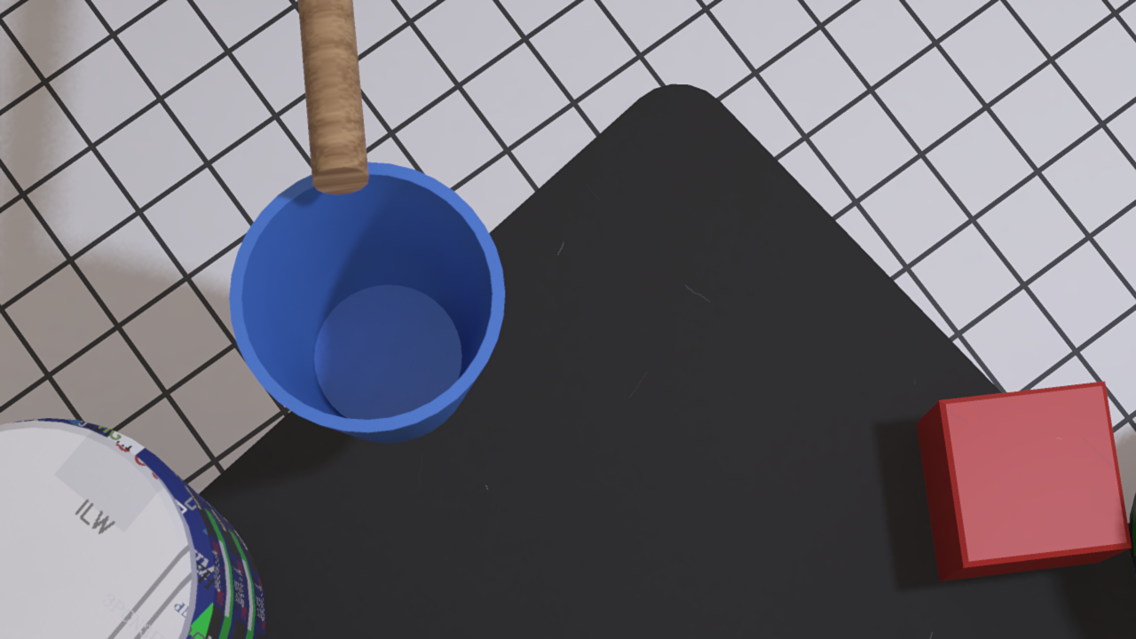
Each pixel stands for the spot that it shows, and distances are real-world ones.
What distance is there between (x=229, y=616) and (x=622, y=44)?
0.749ft

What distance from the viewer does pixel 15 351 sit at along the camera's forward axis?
77.2cm

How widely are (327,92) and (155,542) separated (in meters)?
0.115

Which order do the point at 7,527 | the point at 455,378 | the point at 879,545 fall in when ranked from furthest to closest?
the point at 879,545 → the point at 455,378 → the point at 7,527

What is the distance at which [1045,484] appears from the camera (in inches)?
28.34

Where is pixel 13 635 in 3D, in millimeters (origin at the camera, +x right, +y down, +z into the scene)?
(-131, 75, 611)

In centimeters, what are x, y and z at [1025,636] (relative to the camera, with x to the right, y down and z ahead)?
(13.4, 9.3, 75.9)

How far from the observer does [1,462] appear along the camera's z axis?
0.619 metres

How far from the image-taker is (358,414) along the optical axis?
0.697 meters

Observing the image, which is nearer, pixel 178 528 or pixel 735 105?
pixel 178 528

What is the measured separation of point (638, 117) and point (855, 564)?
0.492 feet

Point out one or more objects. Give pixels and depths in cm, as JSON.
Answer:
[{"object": "cube", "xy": [1022, 481], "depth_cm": 72.0}]

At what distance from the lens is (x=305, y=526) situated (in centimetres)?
76.3

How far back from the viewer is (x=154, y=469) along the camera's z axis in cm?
63.6

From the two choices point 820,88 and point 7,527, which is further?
point 820,88

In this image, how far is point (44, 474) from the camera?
61.8cm

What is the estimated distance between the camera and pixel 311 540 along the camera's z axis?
2.501 feet

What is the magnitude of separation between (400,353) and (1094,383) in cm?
19.5
